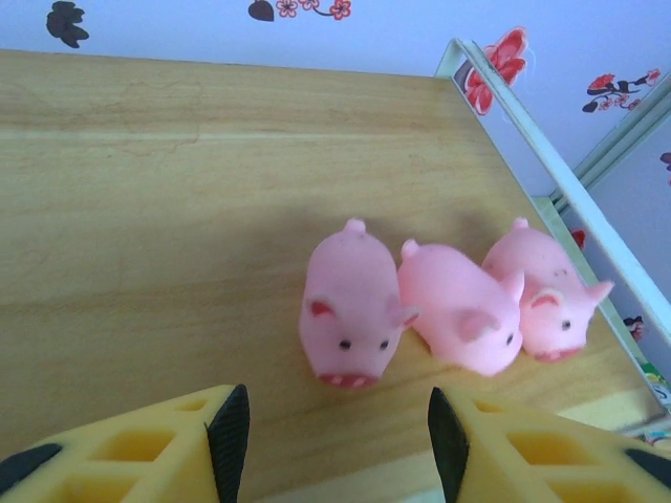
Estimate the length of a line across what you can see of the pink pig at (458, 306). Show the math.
Real size ~ 3.4 cm
Opposite edges: (442, 361), (472, 261)
Size in the image = sqrt((472 - 442)**2 + (361 - 261)**2) = 104 px
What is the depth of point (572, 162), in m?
0.687
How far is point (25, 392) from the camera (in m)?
0.106
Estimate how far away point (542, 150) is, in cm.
18.1
